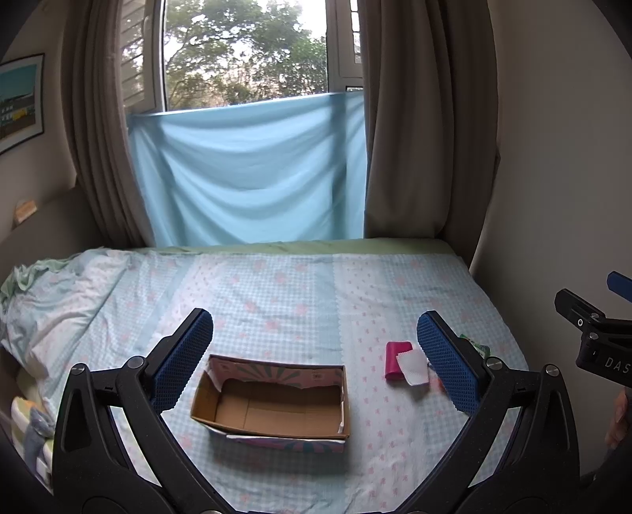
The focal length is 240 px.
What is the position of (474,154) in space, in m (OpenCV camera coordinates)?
(0.647, -0.358, 0.802)

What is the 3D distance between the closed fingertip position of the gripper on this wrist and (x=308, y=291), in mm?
683

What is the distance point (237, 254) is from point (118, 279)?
2.024ft

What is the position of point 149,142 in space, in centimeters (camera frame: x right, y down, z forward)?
(-88.6, -52.6, 99.4)

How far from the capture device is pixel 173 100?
3.037ft

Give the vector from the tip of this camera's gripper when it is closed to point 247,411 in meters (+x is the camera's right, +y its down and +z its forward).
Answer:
(-0.161, 0.360, 0.323)

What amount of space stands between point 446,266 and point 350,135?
701mm

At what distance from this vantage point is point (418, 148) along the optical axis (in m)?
0.81

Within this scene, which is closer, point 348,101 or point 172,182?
point 348,101

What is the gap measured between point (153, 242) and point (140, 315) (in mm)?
604

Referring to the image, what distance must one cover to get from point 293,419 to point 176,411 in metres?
0.30

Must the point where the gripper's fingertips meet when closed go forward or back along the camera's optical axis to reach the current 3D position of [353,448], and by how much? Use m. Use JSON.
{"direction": "forward", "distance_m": 0.241}

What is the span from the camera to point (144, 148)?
1.00 m

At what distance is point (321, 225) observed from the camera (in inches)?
50.47

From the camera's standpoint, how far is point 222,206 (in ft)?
3.94

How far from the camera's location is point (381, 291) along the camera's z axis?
779 millimetres

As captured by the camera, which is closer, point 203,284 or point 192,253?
point 203,284

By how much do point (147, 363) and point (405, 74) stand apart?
973 mm

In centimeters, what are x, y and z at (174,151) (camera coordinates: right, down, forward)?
(-73.0, -46.4, 103.6)

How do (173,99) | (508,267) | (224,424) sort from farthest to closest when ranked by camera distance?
(173,99), (508,267), (224,424)

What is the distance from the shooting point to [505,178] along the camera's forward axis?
0.74 metres

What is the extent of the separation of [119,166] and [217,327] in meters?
0.91

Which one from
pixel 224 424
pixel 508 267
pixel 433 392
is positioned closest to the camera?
pixel 224 424

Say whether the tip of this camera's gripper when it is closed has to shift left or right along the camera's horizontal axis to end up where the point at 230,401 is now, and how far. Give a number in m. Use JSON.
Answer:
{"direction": "left", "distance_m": 0.208}

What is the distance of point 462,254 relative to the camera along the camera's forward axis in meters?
1.03

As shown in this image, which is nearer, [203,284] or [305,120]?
[203,284]

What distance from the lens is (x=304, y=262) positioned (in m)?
0.93
